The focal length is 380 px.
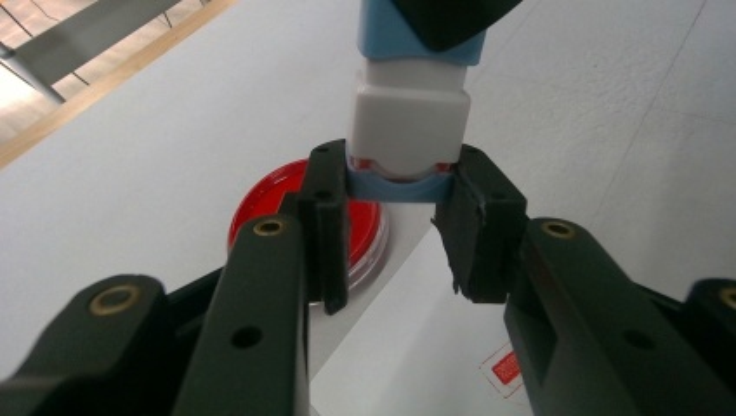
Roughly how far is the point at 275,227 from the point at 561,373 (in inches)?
2.32

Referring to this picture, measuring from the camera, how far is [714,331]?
0.06 metres

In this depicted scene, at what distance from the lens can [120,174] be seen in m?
0.26

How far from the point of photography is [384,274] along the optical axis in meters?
0.17

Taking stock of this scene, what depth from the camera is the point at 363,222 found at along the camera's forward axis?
0.566 ft

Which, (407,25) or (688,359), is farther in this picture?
(407,25)

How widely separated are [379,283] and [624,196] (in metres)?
0.12

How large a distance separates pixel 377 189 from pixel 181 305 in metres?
0.06

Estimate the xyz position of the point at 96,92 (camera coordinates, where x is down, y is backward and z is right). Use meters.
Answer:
(-0.121, -0.390, -0.284)

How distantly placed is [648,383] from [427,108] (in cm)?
6.9

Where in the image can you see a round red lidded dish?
[268, 208]

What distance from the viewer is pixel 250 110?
10.66 inches

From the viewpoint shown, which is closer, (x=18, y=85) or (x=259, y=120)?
(x=259, y=120)

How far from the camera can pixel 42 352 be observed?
0.05 m

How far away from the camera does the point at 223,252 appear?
0.20 metres

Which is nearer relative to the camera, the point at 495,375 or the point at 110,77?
the point at 495,375

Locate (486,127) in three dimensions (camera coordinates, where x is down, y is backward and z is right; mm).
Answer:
(-45, -208, 66)

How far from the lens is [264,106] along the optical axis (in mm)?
270
